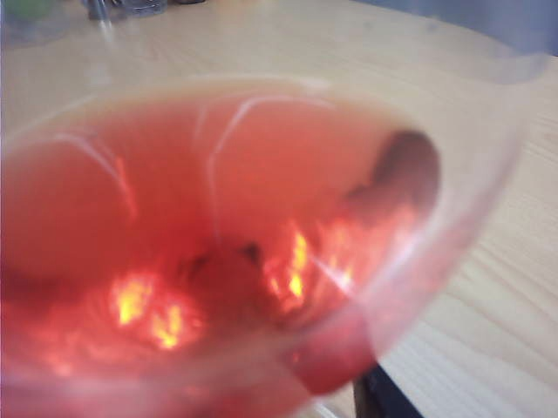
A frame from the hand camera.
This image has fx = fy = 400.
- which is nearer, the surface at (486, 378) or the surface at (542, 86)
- The surface at (486, 378).
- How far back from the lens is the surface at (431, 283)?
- 21 cm.
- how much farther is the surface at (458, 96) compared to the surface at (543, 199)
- 15 cm.
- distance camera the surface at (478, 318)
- 19 cm.
